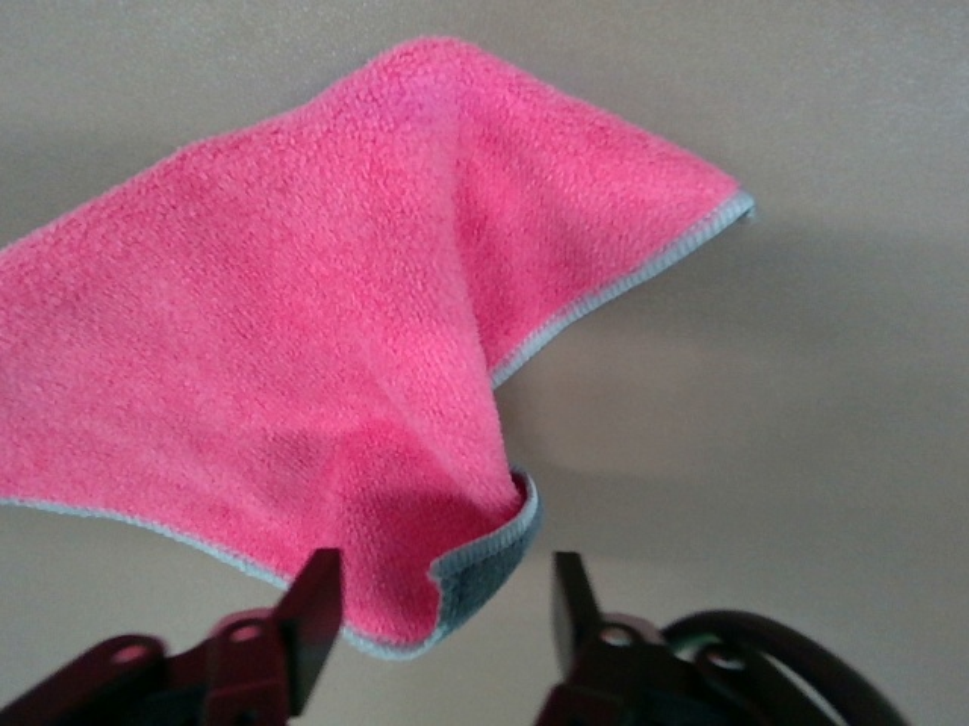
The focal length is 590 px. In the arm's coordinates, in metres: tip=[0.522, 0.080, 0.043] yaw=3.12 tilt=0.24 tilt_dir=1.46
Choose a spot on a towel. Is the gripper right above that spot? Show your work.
Towel: at (258, 347)
Where the gripper would land: (449, 578)
Offset right in the picture ≈ -0.061 m
Offset up in the picture ≈ 0.055 m
Picture right, in the arm's axes = (cos(yaw), sin(yaw)) = (cos(3.12), sin(3.12)) = (-1.000, 0.022)
Picture up, in the arm's axes = (-sin(yaw), cos(yaw)) = (-0.022, -1.000)
Move = offset right × picture right + offset up × picture up = -0.061 × (-1.000, 0.022) + 0.055 × (-0.022, -1.000) = (0.060, -0.056) m
Target = tip + move = (0.522, 0.080) + (0.060, -0.056) = (0.582, 0.024) m
Length of the move = √(0.060² + (-0.056)²) = 0.082 m
Lined up (within 0.02 m)? 0.082 ≥ 0.02, so no
